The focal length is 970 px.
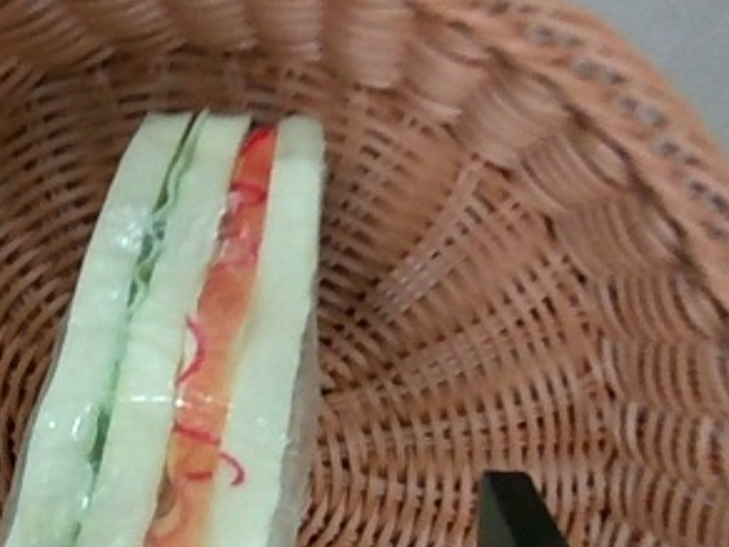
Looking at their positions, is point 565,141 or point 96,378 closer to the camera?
point 96,378

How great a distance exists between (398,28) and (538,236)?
0.239 ft

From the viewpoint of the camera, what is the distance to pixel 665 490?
10.34 inches

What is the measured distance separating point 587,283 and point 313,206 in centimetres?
8.5

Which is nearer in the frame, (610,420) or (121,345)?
(121,345)

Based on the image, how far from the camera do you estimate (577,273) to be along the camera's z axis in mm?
263

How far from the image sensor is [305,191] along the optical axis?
21.7 cm

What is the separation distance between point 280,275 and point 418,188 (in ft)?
0.198

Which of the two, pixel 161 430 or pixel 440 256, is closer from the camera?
pixel 161 430

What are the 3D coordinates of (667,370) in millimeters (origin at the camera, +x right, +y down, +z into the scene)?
(74, 23, 249)

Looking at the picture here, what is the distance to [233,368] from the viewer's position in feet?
0.642

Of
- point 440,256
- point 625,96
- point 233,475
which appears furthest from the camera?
point 440,256

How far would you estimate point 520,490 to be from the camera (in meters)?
0.143

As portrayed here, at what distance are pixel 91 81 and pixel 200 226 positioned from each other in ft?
0.202

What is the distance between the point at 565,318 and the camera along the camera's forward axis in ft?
0.872

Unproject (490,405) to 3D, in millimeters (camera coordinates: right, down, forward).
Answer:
(33, 35, 268)

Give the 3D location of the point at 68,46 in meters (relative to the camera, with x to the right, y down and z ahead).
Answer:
(-0.073, -0.056, 0.230)

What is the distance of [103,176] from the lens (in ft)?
0.817

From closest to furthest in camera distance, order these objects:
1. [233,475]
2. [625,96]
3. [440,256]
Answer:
[233,475], [625,96], [440,256]

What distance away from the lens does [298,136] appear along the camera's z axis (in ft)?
0.734

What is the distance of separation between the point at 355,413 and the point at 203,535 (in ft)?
0.299

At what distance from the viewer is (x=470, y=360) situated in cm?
26.4

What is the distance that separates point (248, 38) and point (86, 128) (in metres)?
0.051
